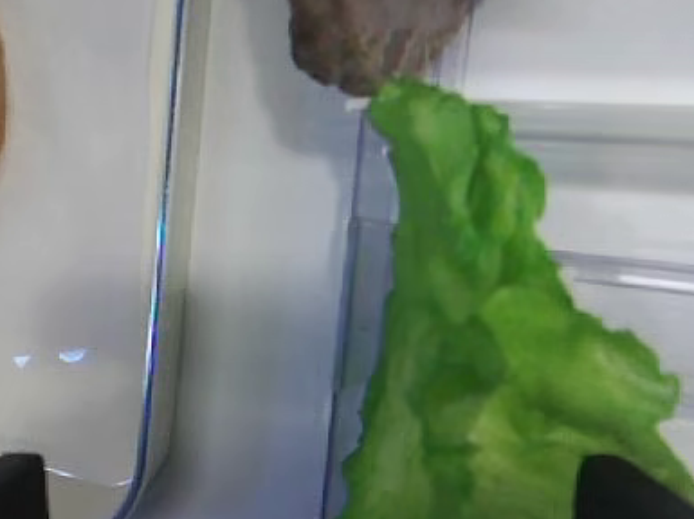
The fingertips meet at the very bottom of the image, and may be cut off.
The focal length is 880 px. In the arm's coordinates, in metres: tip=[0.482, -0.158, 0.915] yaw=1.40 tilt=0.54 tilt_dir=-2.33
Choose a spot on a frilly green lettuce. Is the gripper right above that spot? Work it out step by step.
Frilly green lettuce: pixel (476, 382)
Going straight down, the gripper lands at: (385, 458)
Offset right in the image ≈ 0.016 m
Offset up in the image ≈ 0.014 m
Image right, in the arm's axes = (cos(yaw), sin(yaw)) = (cos(1.40), sin(1.40)) = (0.170, 0.985)
Image up, in the arm's axes = (-sin(yaw), cos(yaw)) = (-0.985, 0.170)
Move = offset right × image right + offset up × image up = 0.016 × (0.170, 0.985) + 0.014 × (-0.985, 0.170) = (-0.011, 0.018) m
New position = tip + move = (0.482, -0.158) + (-0.011, 0.018) = (0.471, -0.140) m
Length of the move = √((-0.011)² + 0.018²) = 0.021 m
Lined up (within 0.02 m)? 0.021 ≥ 0.02, so no
